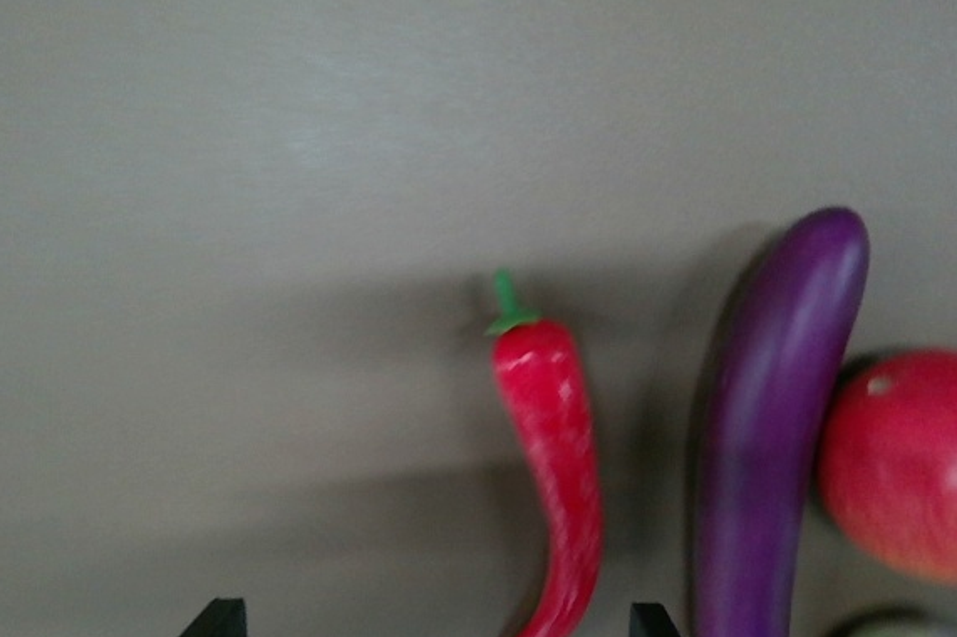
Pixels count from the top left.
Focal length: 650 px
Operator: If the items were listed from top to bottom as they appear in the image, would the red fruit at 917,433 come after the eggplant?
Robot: yes
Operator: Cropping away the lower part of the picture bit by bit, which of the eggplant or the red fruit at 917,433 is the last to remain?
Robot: the eggplant
